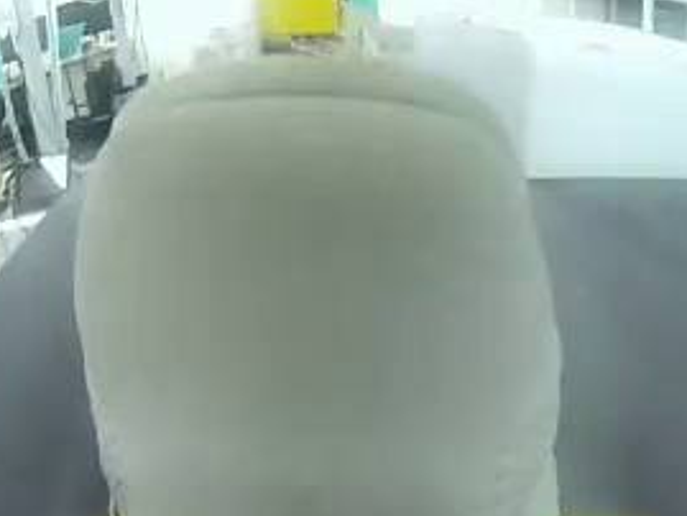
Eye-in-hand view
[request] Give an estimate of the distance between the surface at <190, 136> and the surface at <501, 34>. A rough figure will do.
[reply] 381 mm
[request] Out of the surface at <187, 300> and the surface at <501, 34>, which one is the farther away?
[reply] The surface at <501, 34>
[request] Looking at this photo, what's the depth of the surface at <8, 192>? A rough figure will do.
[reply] 1779 mm
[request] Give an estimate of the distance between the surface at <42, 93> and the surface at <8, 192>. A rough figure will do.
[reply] 423 mm
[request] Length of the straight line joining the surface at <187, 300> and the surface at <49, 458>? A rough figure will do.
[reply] 149 mm
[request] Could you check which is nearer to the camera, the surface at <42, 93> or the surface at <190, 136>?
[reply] The surface at <190, 136>
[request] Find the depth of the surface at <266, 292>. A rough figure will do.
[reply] 60 mm
